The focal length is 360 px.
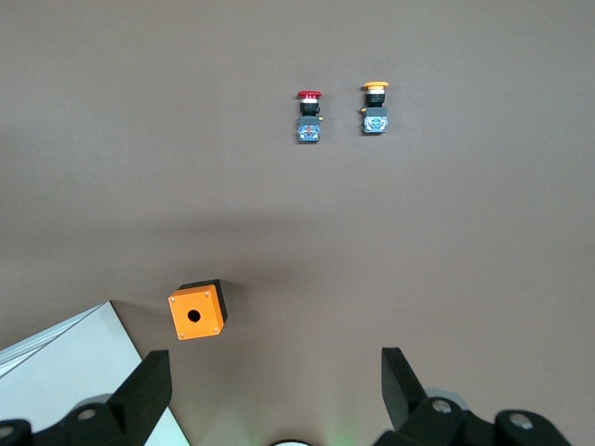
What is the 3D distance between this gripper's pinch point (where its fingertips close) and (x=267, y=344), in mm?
531

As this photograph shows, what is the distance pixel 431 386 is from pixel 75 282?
68.9 cm

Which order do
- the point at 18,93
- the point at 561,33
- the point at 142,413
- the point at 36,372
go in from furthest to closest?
1. the point at 18,93
2. the point at 561,33
3. the point at 36,372
4. the point at 142,413

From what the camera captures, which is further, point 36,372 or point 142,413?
point 36,372

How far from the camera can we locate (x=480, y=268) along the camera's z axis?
2.055 ft

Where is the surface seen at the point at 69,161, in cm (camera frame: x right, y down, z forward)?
(-39.9, -11.0, 61.8)

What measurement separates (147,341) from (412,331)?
492mm

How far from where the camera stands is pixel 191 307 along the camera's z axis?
0.591 metres

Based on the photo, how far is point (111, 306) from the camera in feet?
2.155

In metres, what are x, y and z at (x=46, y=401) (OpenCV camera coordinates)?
(-0.322, 0.226, 0.454)

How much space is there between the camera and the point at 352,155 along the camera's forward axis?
600mm

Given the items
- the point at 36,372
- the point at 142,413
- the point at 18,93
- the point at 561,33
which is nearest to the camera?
the point at 142,413

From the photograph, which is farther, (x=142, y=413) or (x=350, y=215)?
(x=350, y=215)

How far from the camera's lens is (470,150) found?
59.1cm

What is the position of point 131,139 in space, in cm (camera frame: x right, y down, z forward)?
(-28.6, -14.4, 60.9)

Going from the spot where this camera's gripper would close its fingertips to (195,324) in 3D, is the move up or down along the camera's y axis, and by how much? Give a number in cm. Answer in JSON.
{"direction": "down", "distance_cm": 10.7}

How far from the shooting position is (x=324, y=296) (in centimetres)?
64.6

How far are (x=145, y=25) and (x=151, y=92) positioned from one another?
10.3 cm

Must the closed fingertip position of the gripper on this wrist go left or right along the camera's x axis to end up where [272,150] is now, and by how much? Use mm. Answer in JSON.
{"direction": "left", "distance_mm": 34}

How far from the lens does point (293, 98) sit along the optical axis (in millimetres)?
587

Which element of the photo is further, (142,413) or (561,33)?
(561,33)

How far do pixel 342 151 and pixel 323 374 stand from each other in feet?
1.349

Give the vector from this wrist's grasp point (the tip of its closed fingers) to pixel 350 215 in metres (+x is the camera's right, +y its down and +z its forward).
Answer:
(0.097, -0.076, 0.454)

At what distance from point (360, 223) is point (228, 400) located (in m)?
0.424

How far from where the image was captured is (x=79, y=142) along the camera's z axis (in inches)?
24.10

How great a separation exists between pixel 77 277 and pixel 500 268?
2.495 ft

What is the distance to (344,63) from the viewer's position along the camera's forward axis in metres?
0.574
